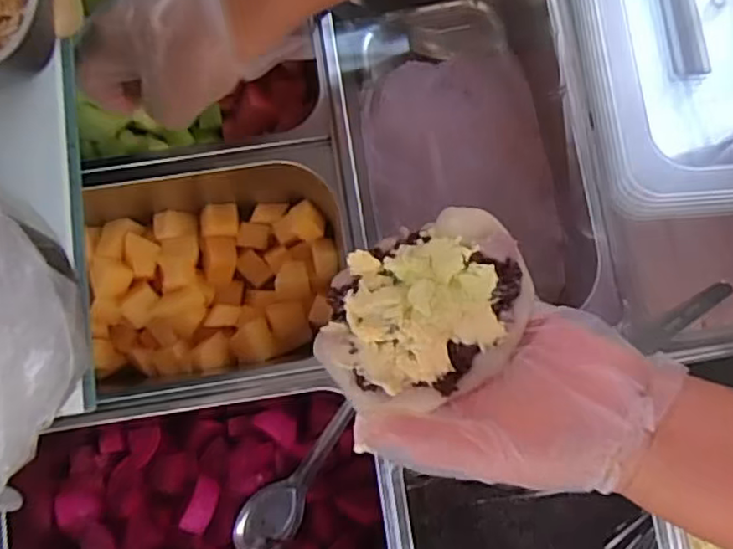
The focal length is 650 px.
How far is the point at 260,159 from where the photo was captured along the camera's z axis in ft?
1.53

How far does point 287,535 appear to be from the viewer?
0.48 meters

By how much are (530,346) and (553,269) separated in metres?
0.18

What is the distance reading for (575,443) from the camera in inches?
11.46

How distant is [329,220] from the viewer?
527 millimetres

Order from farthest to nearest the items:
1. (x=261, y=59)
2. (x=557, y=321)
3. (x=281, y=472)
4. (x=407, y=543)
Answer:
(x=281, y=472), (x=407, y=543), (x=261, y=59), (x=557, y=321)

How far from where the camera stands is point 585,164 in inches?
18.00

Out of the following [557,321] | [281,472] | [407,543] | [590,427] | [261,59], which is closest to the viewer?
[590,427]

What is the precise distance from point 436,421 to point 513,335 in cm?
7.1

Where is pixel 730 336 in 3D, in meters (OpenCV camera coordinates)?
(0.249, 0.043, 0.436)

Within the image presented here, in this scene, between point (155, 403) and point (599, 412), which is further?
point (155, 403)

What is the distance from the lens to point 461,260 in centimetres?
33.6

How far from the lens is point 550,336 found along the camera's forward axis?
0.33 meters

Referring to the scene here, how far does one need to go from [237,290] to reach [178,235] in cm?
6.5

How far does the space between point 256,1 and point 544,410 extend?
10.01 inches

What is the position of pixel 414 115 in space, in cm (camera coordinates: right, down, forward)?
(3.9, -12.9, 52.7)

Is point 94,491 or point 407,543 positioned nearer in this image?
point 407,543

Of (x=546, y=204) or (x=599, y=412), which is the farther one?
(x=546, y=204)

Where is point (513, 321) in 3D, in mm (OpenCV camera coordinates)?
(77, 25, 339)

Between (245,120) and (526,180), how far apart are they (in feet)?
0.74

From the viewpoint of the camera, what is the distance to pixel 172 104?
406 mm

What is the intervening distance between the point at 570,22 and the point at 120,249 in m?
0.38

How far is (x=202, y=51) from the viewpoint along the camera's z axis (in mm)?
367
